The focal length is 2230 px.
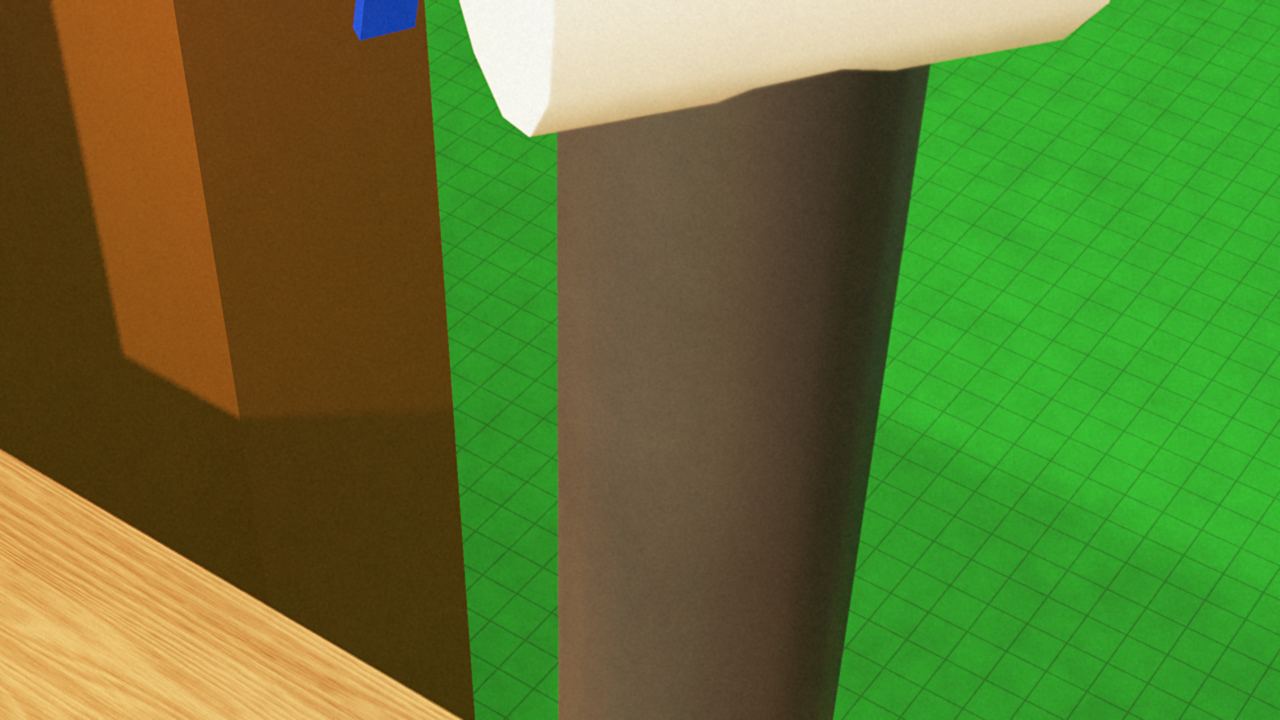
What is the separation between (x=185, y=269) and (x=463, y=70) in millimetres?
1373

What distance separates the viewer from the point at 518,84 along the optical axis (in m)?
0.38

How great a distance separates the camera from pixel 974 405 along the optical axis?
223.5 centimetres

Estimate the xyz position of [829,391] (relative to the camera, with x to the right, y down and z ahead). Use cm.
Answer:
(3.8, 0.6, 45.3)

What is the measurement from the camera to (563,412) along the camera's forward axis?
48.3 centimetres

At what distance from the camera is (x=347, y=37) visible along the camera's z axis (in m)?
1.32

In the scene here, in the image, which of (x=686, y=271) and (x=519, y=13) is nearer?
(x=519, y=13)

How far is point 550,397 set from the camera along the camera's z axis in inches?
88.20

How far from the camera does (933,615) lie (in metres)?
2.03

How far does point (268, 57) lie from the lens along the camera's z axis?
126.2cm

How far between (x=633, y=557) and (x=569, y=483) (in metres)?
0.02

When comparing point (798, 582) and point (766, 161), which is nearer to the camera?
point (766, 161)

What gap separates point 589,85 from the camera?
0.36 m

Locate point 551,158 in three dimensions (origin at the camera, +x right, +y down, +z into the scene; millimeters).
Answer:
(-101, -229, 2533)

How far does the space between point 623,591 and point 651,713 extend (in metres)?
0.04

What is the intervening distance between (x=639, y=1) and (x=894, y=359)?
6.411 ft

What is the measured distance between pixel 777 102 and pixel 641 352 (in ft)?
0.23

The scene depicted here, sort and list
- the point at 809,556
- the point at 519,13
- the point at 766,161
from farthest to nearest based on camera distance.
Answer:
the point at 809,556, the point at 766,161, the point at 519,13

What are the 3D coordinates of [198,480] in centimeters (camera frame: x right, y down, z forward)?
(-28.9, 7.9, 145.8)

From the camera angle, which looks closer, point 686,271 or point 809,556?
point 686,271

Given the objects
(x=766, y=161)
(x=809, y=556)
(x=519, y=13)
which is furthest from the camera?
(x=809, y=556)

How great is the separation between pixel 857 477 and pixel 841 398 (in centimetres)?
3.7

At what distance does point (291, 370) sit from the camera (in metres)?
1.41
